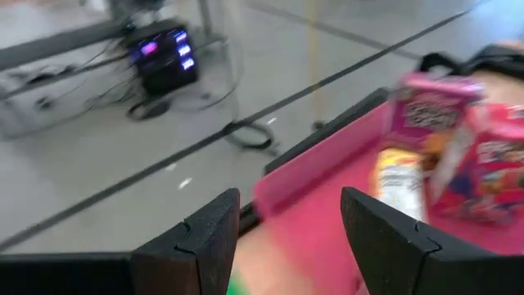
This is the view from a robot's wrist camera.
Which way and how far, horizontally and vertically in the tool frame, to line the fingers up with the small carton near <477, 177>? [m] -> right: 0.187 m; down: 0.051 m
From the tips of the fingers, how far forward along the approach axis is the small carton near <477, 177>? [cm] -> around 12.4 cm
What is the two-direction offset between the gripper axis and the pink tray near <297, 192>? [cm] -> right: 2.8 cm; down: 9.8 cm
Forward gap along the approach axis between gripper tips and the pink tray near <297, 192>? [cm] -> around 18.2 cm
